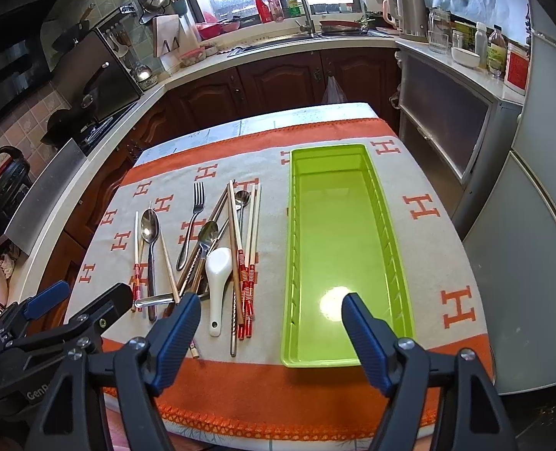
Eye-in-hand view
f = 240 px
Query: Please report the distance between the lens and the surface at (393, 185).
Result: 0.32 m
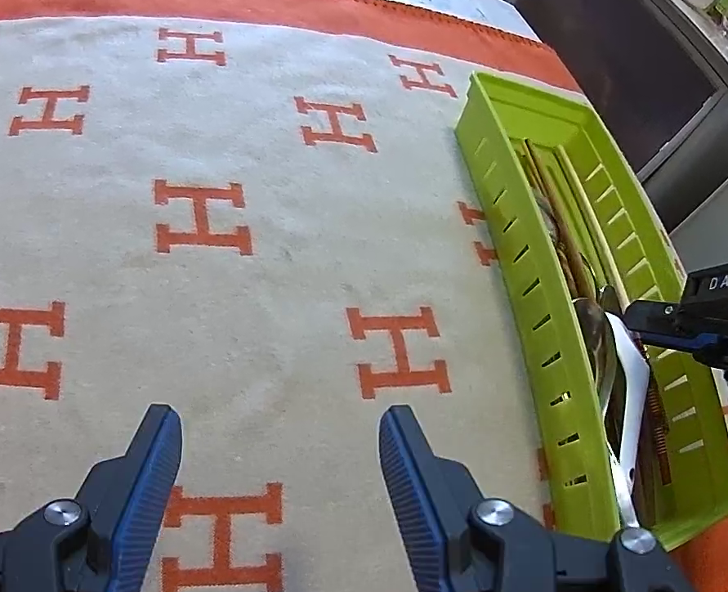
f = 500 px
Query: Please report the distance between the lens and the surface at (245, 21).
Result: 0.33 m
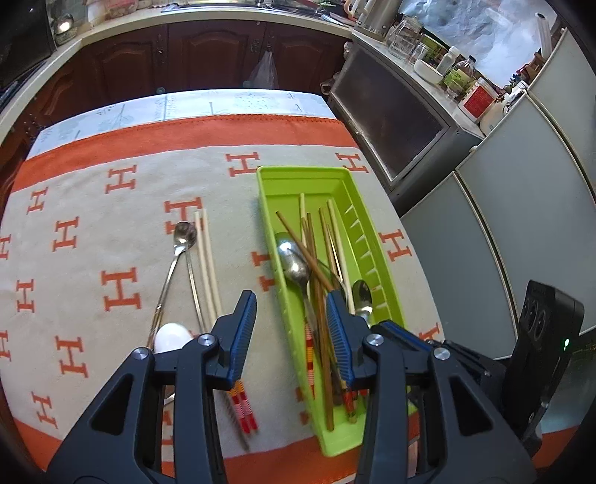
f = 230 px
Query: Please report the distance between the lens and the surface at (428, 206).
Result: 0.60 m
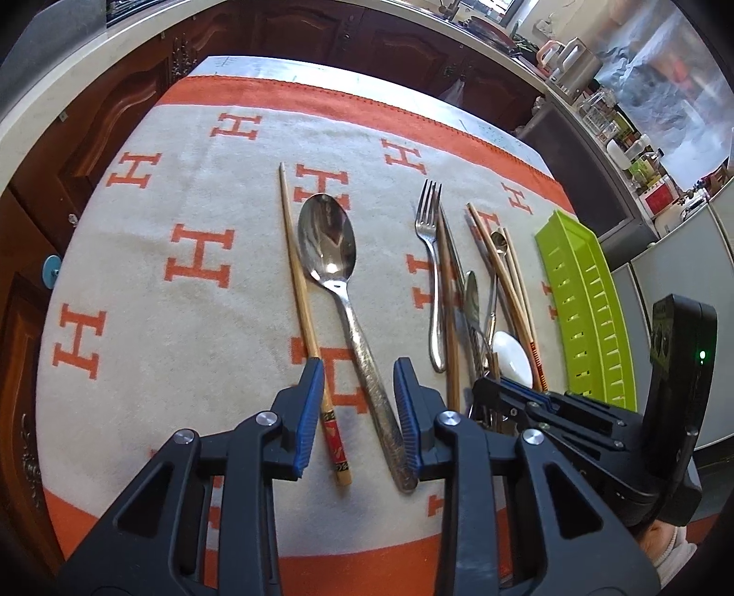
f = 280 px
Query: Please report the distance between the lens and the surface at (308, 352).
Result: 0.16 m
